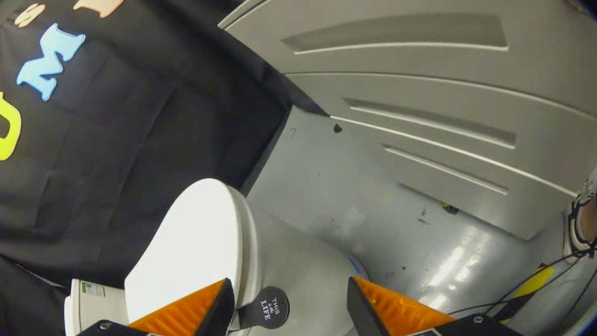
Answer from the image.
If I'm looking through this camera, how far away is the glossy grey floor located at (x=407, y=240)?
[A] 20 in
[B] 13 in
[C] 30 in
[D] 8 in
[A] 20 in
Which has the larger depth value, point (x=108, y=68) or point (x=130, y=242)?
[A] point (x=130, y=242)
[B] point (x=108, y=68)
[A] point (x=130, y=242)
Straight-line distance, point (x=130, y=242) to the glossy grey floor located at (x=407, y=240)?
[A] 25 in
[B] 44 in
[B] 44 in
